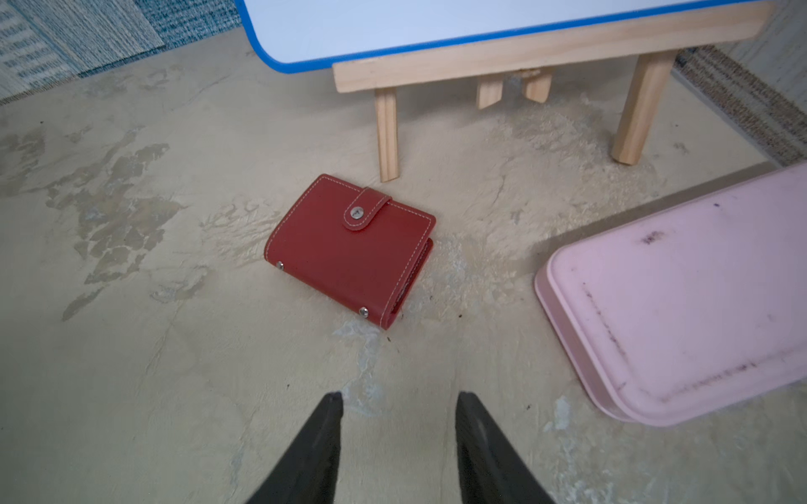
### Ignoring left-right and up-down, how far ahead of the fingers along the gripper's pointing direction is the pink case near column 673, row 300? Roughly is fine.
6 cm along the approach axis.

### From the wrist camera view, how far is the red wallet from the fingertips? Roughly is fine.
Around 12 cm to the red wallet.

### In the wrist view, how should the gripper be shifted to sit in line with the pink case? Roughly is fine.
About 14 cm right and 0 cm up.

